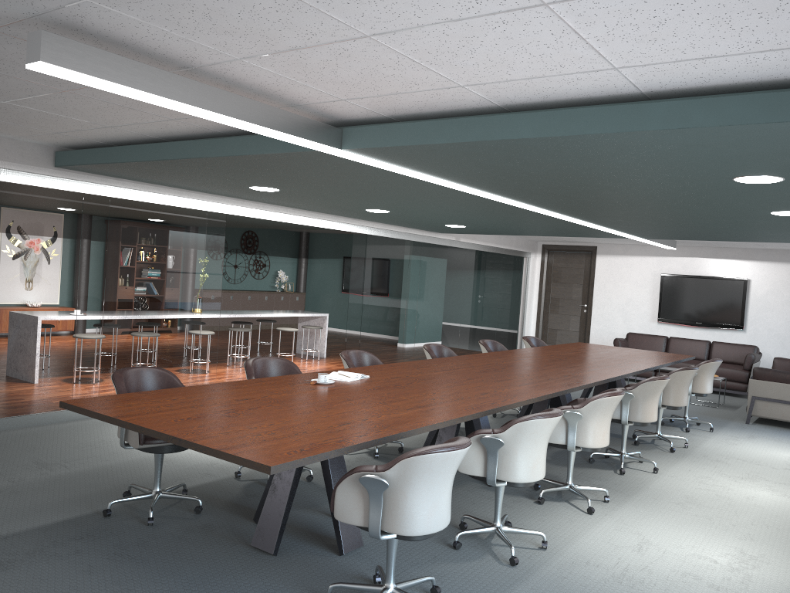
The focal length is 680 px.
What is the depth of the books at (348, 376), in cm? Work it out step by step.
Opposite edges: (328, 375), (369, 377)
True span ~ 26.5 cm
Span in pixels = sqrt((369 - 328)**2 + (377 - 375)**2) = 41 px
Depth = focal length * true span / span in pixels = 680 * 26.5 / 41 = 439.5 cm
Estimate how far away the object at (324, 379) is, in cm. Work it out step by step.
Opposite edges: (311, 380), (334, 382)
True span ~ 14.3 cm
Span in pixels = sqrt((334 - 311)**2 + (382 - 380)**2) = 23 px
Depth = focal length * true span / span in pixels = 680 * 14.3 / 23 = 422.8 cm
